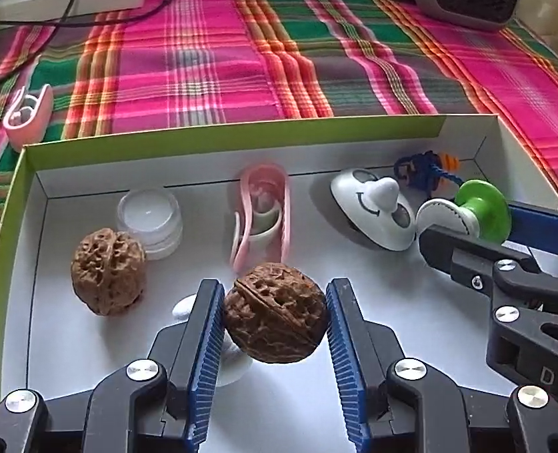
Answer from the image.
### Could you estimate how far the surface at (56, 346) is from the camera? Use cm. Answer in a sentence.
The surface at (56, 346) sits about 13.7 centimeters away.

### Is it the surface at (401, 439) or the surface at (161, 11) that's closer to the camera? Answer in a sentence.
The surface at (401, 439) is closer to the camera.

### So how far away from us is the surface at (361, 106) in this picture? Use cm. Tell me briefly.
24.6 centimeters, roughly.

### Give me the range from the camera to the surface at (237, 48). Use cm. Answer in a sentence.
I'd estimate 27.3 centimeters.

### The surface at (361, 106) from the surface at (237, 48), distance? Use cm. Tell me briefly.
Straight line: 10.1 centimeters.

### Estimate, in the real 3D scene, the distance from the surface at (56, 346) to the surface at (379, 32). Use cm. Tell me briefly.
Approximately 32.8 centimeters.

